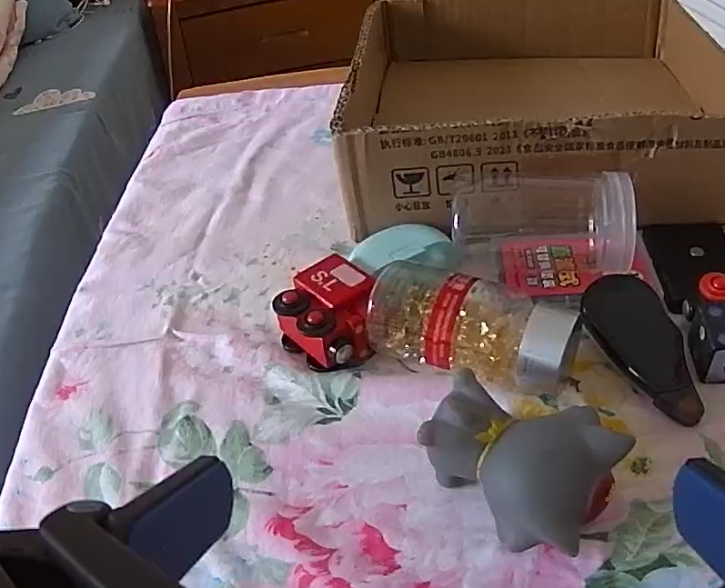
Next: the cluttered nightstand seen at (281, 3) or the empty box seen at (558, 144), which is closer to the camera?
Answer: The empty box is nearer.
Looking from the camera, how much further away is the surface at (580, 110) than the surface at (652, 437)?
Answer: Depth difference is 7.7 inches.
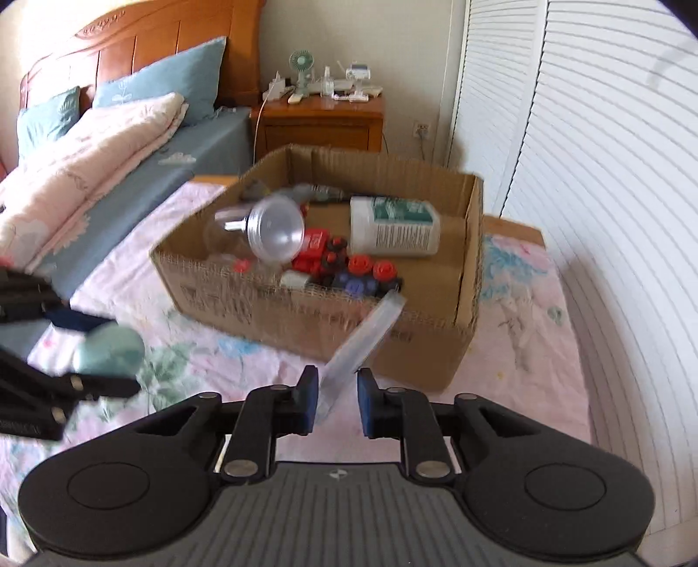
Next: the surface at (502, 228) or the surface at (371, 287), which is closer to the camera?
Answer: The surface at (371, 287) is nearer.
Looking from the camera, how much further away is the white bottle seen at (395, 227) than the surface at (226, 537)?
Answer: Depth difference is 9.6 inches.
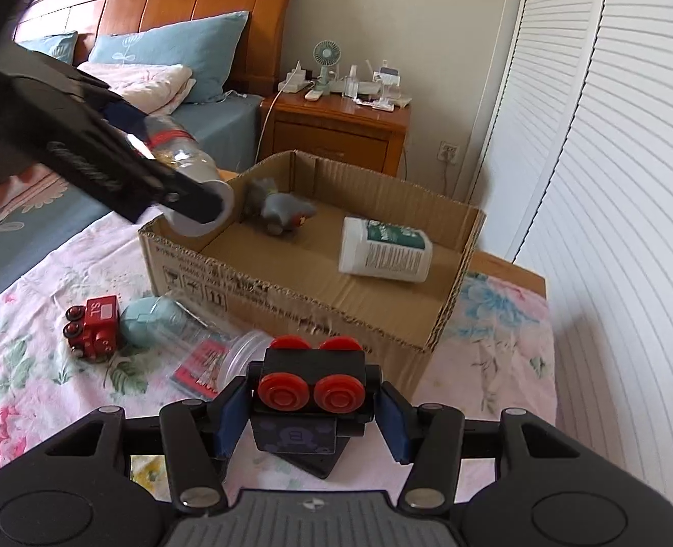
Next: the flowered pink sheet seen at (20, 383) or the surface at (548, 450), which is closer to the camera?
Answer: The surface at (548, 450) is nearer.
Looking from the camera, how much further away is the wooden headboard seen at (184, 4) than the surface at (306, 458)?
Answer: Depth difference is 35.7 inches.
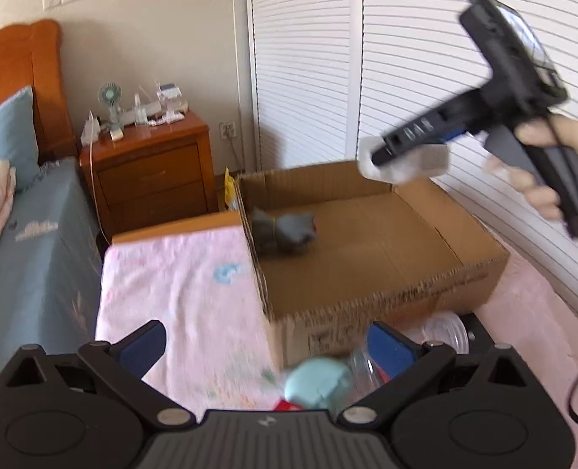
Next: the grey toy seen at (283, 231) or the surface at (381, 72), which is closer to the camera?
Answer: The grey toy seen at (283, 231) is nearer.
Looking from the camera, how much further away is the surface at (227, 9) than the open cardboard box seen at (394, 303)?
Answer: Depth difference is 36.3 inches.
